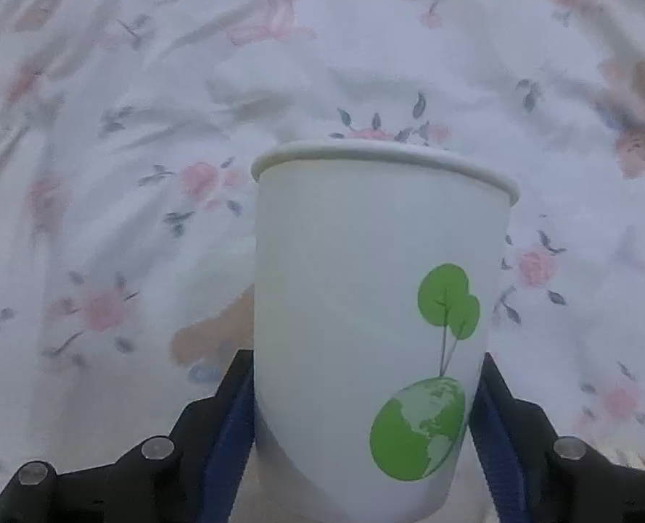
- Could you work out the distance between the spot at (545, 243) and the spot at (233, 403) in millimeters?
- 157 mm
- 400 mm — is the spot at (633, 191) closer than that to the camera? Write 1 for yes and 0 for no.
- 1
- How much farther into the scene does the spot at (79, 19) lie than the spot at (592, 348) in millimeters?
- 46 mm
